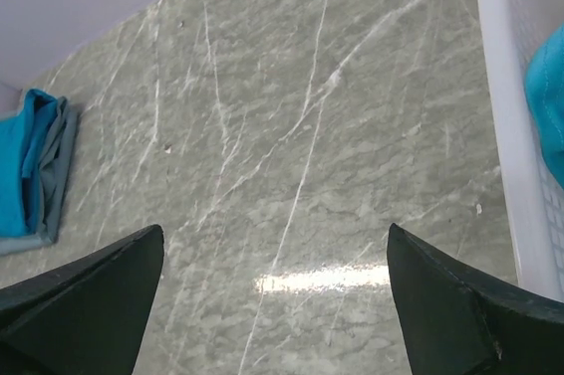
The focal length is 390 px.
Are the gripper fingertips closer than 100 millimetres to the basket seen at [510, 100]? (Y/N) N
